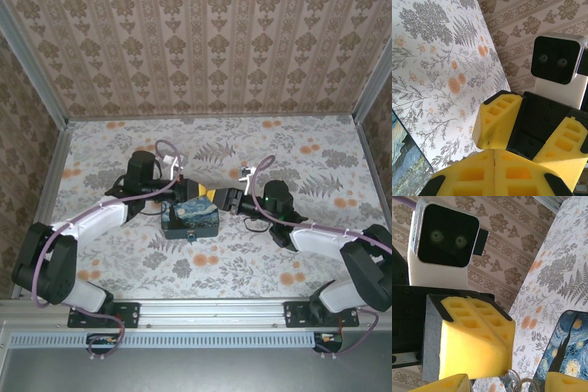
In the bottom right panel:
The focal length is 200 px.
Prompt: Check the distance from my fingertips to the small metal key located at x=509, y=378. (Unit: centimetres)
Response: 0.7 cm

